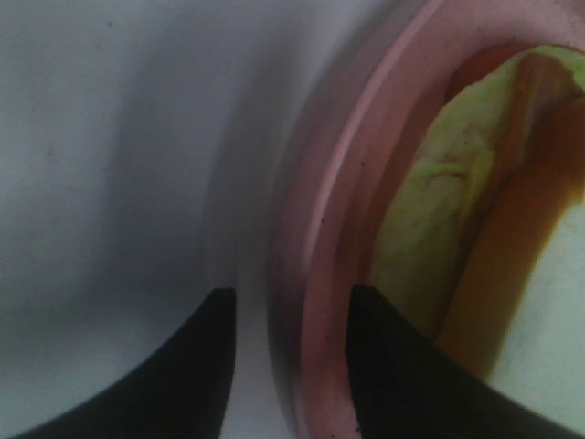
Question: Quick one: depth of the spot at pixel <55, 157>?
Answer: Somewhere near 10.2cm.

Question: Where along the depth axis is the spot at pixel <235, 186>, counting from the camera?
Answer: Its depth is about 12.5cm.

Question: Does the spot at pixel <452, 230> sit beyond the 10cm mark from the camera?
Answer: Yes.

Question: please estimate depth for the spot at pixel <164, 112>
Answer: 11.1cm or so.

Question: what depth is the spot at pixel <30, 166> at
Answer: Roughly 10.0cm from the viewpoint.

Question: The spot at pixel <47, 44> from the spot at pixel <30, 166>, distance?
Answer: They're about 2.6cm apart.

